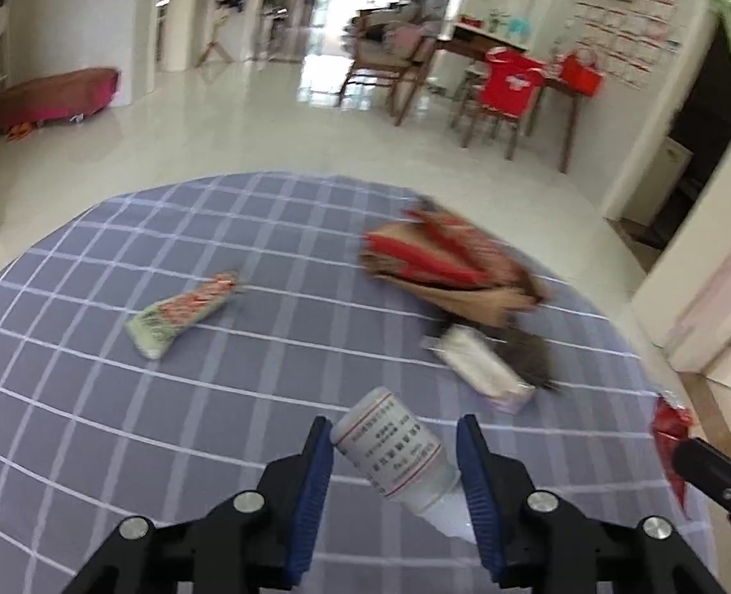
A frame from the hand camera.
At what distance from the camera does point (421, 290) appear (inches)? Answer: The camera is 9.3 in from point (421, 290).
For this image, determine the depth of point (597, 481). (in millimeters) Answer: Looks like 187 mm.
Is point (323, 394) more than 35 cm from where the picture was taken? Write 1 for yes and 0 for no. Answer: 0
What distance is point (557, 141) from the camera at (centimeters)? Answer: 297.5 cm.
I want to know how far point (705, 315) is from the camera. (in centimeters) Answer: It's about 121.4 cm away.
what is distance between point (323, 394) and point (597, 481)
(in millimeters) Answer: They're about 170 mm apart.
